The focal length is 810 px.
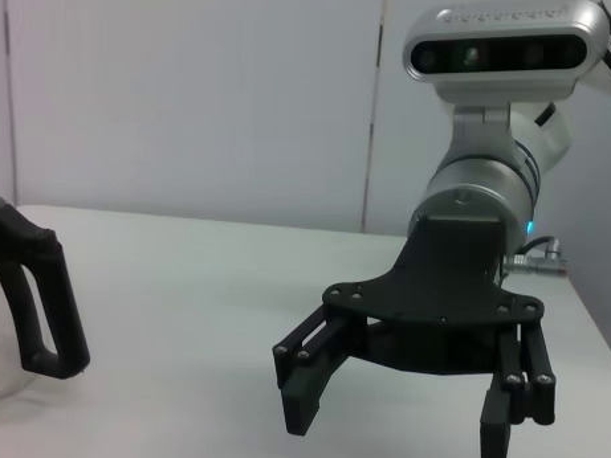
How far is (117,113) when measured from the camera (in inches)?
34.14

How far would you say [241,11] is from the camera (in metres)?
0.825

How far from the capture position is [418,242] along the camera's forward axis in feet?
1.302

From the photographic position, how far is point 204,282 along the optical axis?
0.706 metres

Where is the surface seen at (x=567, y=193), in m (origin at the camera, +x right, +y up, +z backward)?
(0.271, 0.036, -0.845)

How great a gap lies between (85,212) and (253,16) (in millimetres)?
279

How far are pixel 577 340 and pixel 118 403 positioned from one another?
364mm

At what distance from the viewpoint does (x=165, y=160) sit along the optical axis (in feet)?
2.888

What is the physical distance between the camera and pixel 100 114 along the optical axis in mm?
869

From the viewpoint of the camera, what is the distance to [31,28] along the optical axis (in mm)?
845

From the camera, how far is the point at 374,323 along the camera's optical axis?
355 millimetres

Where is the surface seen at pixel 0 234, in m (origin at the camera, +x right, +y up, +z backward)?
(-0.174, -0.003, -0.460)

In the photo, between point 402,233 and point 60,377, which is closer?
point 60,377

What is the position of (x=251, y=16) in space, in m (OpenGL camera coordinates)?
(-0.055, 0.216, -0.826)

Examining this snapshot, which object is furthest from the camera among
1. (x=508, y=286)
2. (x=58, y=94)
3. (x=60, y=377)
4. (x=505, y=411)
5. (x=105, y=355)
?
(x=58, y=94)

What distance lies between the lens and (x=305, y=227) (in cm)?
89.4

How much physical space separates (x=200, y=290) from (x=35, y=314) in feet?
0.679

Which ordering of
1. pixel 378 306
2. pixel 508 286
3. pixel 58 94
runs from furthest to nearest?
pixel 58 94 > pixel 508 286 > pixel 378 306

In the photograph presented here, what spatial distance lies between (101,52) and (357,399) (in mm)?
500

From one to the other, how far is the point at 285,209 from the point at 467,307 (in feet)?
1.819

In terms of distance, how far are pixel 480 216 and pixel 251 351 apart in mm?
242

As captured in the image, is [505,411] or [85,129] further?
[85,129]

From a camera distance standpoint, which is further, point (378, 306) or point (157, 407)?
point (157, 407)
